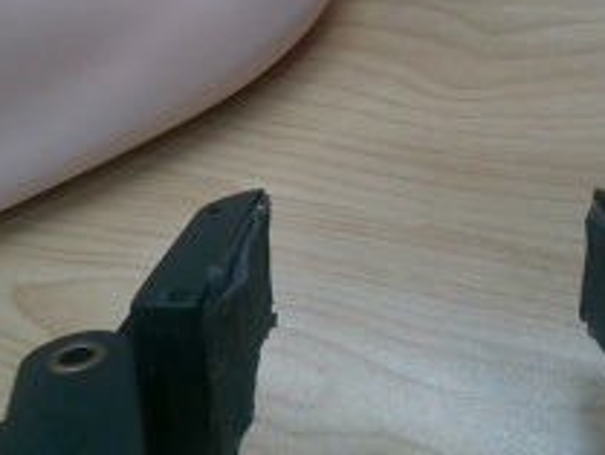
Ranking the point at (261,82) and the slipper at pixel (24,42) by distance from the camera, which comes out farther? point at (261,82)
